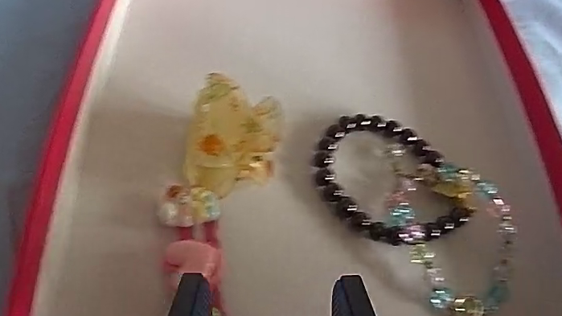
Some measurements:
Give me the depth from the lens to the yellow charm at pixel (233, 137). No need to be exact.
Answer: I'd say 7 inches.
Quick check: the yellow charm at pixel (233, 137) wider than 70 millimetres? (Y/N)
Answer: N
